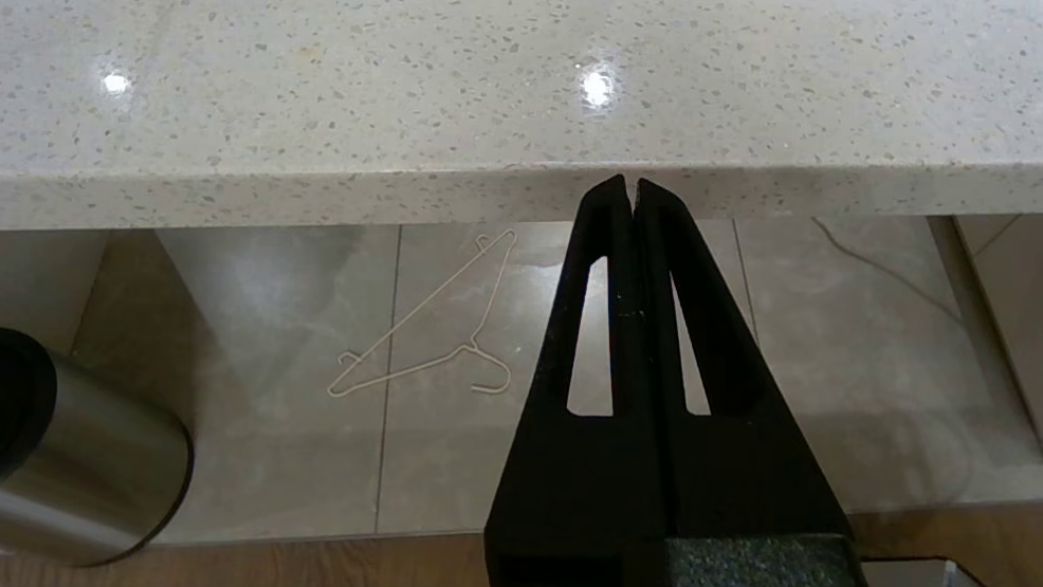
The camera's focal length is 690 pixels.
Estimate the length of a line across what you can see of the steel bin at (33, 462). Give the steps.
True size ≈ 26.5 cm
Opposite edges: (16, 552), (56, 352)
Size in the image = sqrt((56 - 16)^2 + (552 - 352)^2) = 204 px
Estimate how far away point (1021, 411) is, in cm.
116.5
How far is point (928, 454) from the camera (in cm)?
113.1
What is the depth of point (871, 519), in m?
1.054
